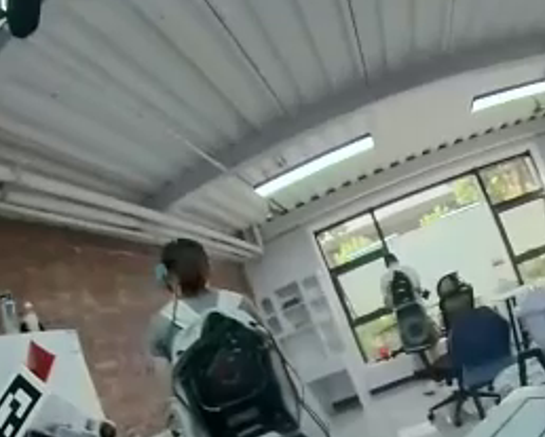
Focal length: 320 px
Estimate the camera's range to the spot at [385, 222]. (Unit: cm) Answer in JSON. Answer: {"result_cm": 412.7}
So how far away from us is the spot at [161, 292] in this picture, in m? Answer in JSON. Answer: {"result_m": 3.181}
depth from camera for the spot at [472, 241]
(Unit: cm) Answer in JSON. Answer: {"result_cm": 361.8}
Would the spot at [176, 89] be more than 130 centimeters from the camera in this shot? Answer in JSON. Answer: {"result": true}
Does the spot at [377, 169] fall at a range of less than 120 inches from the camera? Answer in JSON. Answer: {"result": false}
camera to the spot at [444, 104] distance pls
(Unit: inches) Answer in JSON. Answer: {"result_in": 125.9}
